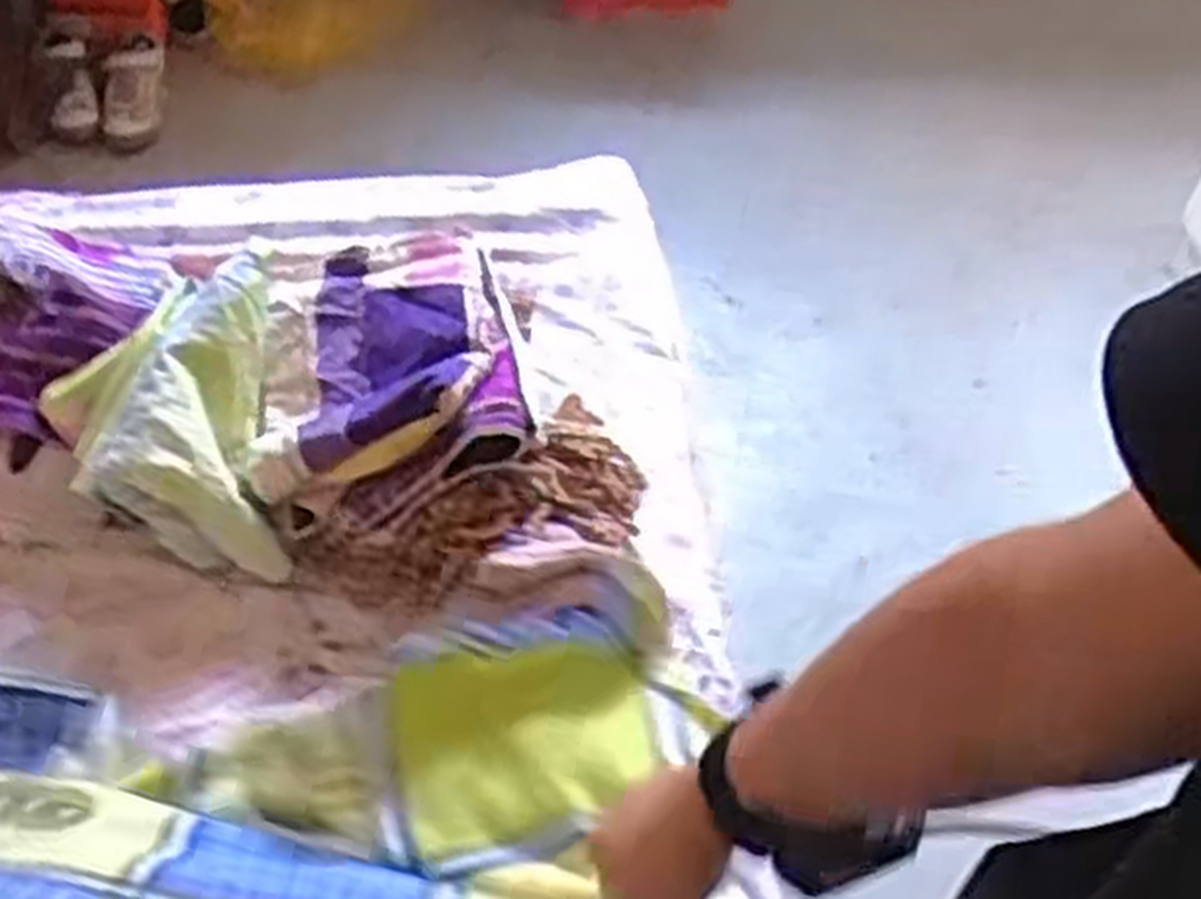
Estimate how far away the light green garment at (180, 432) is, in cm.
104.1
